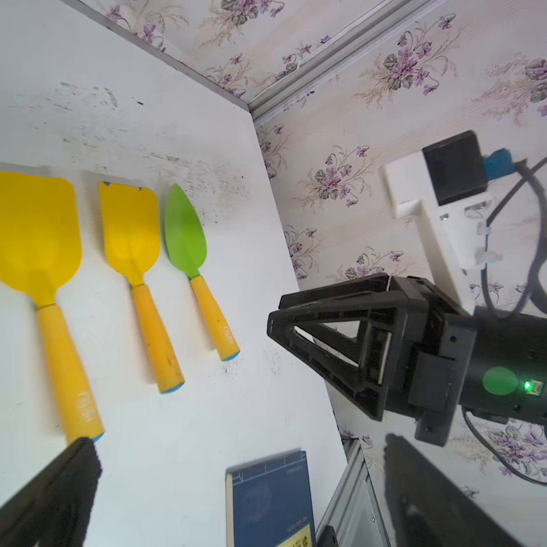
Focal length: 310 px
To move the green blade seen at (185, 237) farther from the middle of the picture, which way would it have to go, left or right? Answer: left
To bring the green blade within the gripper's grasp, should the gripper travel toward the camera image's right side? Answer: no
